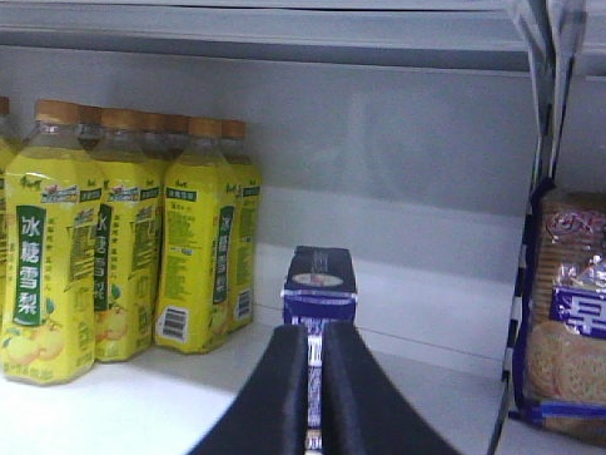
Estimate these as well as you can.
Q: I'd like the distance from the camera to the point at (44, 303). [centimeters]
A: about 46.3 cm
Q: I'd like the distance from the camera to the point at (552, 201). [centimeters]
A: about 48.7 cm
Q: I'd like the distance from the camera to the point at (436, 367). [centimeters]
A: about 59.4 cm
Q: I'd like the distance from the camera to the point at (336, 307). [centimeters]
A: about 34.4 cm
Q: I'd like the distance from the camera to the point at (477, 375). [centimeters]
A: about 58.5 cm
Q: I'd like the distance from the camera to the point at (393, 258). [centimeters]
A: about 60.5 cm
